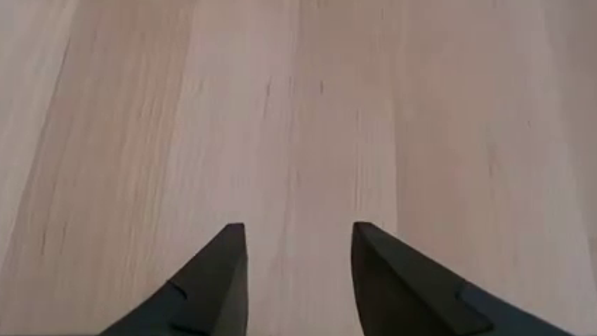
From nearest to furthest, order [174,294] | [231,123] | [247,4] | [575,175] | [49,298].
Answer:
[174,294] → [49,298] → [231,123] → [247,4] → [575,175]

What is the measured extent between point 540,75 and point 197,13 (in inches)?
6.93

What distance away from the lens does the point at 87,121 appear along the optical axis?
163 mm

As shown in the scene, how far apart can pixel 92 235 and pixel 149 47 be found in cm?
8.0

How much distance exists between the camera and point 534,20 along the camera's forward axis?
263 millimetres

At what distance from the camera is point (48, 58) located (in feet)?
0.548

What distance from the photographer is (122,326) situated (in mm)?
60

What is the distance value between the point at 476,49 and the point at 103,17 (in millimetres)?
179

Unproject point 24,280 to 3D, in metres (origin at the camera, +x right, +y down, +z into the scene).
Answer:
(-0.088, 0.036, 0.138)

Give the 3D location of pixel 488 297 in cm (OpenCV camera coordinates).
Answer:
(2.9, 2.0, 7.4)

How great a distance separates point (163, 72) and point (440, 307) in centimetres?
14.6

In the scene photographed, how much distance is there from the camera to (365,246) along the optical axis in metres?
0.096

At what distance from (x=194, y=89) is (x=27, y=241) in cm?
8.3

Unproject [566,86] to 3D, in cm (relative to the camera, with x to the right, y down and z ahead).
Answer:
(13.7, -4.2, 25.1)

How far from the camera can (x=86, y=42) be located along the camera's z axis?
0.572ft

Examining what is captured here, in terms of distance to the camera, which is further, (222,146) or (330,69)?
(330,69)

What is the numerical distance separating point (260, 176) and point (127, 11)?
0.089m

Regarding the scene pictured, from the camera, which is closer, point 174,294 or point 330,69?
point 174,294

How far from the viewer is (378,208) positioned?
189 millimetres

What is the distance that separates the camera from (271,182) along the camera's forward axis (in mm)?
178

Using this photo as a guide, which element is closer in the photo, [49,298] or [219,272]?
[219,272]

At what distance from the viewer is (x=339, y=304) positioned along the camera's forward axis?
16.9 centimetres

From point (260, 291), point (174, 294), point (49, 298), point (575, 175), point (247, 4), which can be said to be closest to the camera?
point (174, 294)
